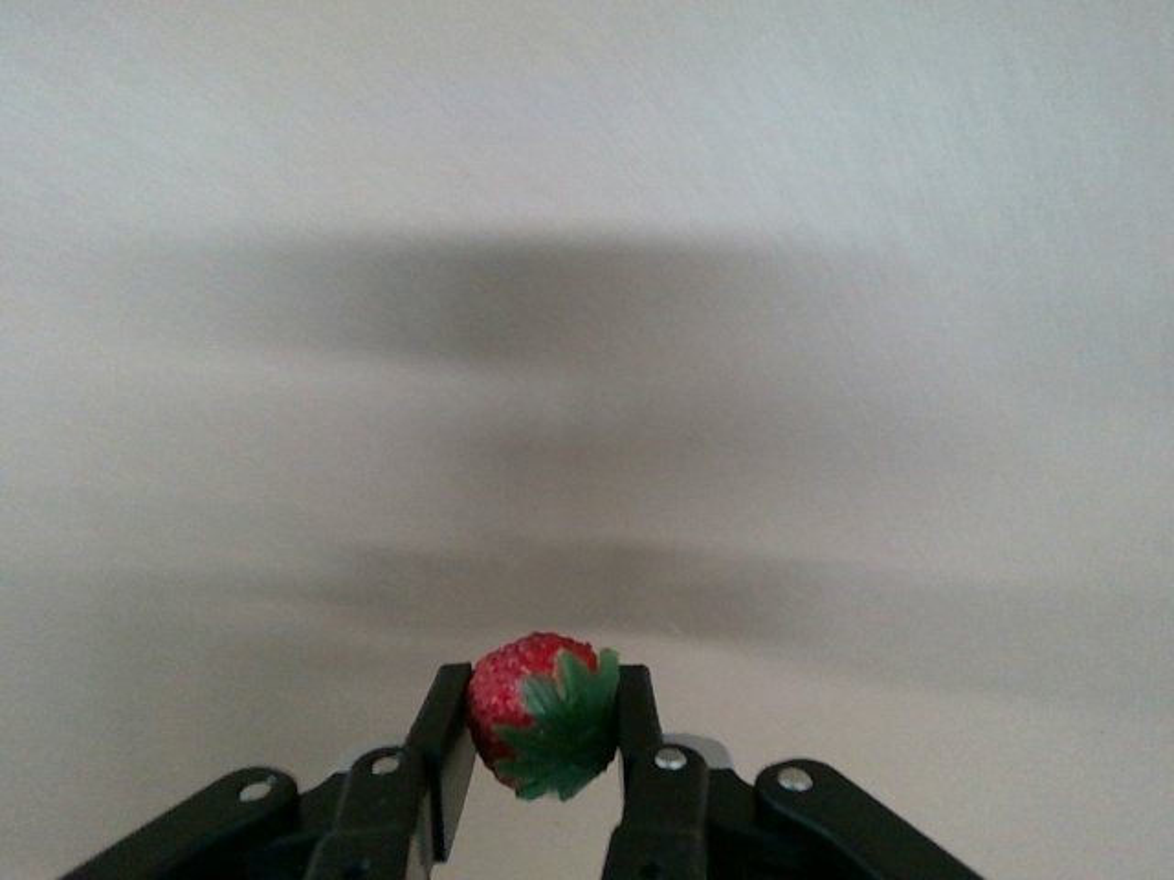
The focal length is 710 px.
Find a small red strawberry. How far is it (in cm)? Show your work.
Position in the image: (543, 688)
Endpoints: (539, 794), (544, 632)
Size in the image = √((544 − 539)² + (794 − 632)²) = 162 px
Physical size ≈ 3.0 cm
Depth = focal length × physical size ÷ size in the image = 710 × 3.0 ÷ 162 = 13.1 cm
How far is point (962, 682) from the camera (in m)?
0.208
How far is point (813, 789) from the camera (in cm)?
10.5
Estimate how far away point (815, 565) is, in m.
0.203
